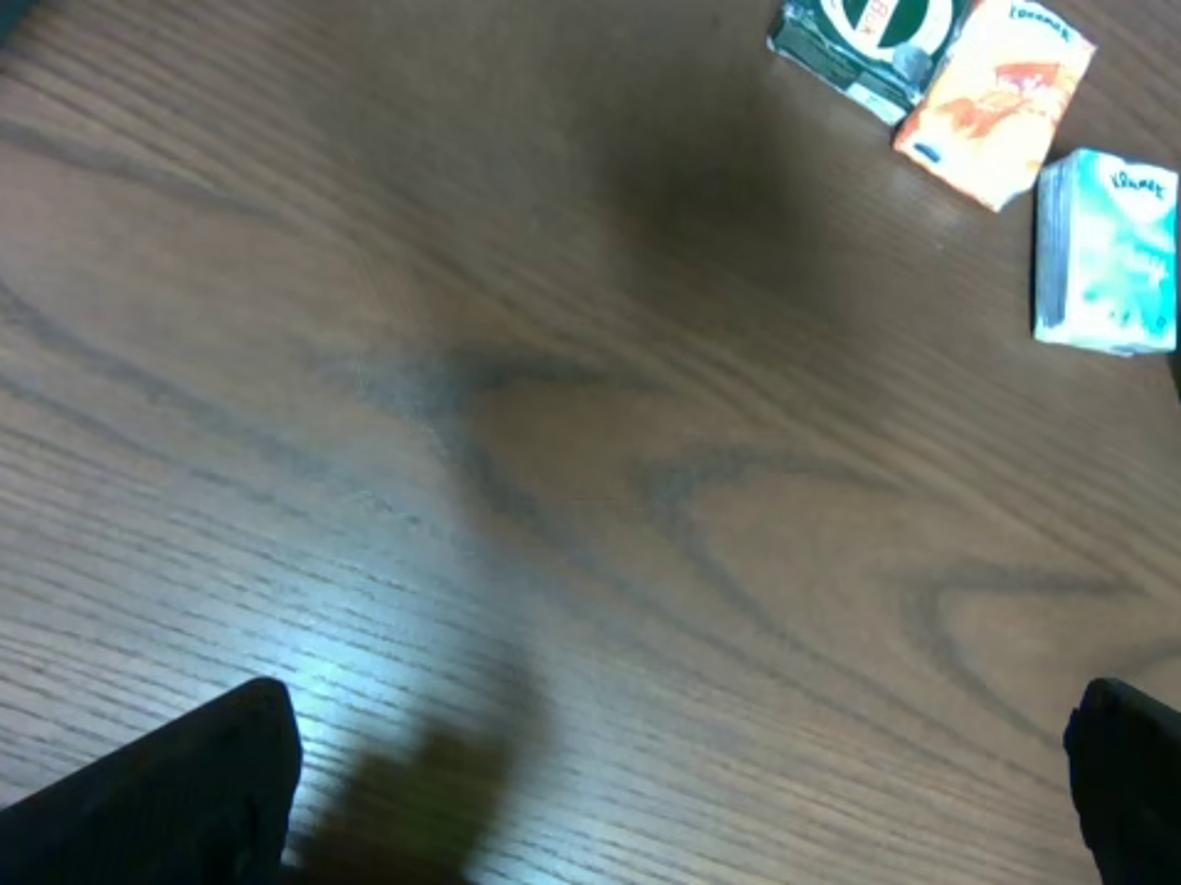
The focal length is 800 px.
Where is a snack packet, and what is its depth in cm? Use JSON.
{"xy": [980, 126], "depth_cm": 30.1}
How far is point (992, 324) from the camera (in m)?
0.325
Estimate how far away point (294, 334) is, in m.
0.258
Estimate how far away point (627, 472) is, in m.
0.283
